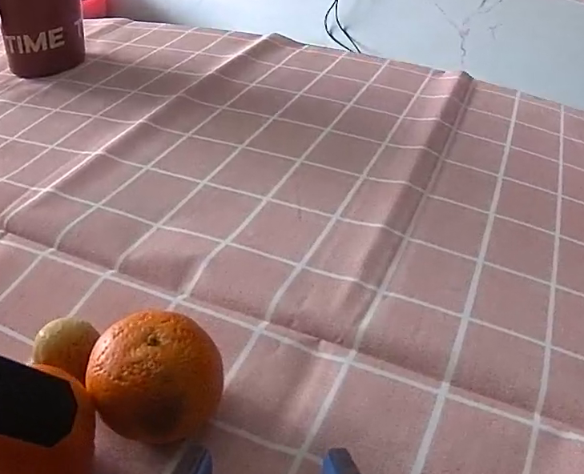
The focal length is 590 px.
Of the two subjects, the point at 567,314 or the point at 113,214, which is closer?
the point at 567,314

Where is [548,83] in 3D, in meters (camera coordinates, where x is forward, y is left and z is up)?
(1.495, -0.691, 0.432)

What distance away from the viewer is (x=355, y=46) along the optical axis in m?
1.65

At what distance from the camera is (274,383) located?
21.9 cm

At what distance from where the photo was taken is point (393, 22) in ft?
5.16

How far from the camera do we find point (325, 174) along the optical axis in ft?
1.12

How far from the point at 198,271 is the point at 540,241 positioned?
0.18 metres

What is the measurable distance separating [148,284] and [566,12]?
1.49 m

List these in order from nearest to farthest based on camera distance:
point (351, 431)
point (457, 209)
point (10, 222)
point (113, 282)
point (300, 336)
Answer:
point (351, 431) → point (300, 336) → point (113, 282) → point (10, 222) → point (457, 209)

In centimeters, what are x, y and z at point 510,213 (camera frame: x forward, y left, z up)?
(32.4, -12.3, 1.6)

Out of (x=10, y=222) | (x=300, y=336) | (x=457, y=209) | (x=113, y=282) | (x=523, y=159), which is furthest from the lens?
(x=523, y=159)

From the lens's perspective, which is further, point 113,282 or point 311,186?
point 311,186

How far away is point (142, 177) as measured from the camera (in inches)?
13.13

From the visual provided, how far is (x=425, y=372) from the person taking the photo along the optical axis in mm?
226

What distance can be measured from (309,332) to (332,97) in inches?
9.42

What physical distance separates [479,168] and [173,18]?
1648mm

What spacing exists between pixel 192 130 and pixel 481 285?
0.690ft

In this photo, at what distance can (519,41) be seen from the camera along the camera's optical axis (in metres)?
1.47

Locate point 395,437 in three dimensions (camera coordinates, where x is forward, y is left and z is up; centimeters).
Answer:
(20.2, -3.7, -7.0)

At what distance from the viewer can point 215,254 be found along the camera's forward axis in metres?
0.28

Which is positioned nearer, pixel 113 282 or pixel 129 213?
pixel 113 282

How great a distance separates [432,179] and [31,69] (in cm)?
33.7

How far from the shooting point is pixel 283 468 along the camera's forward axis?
0.623 feet
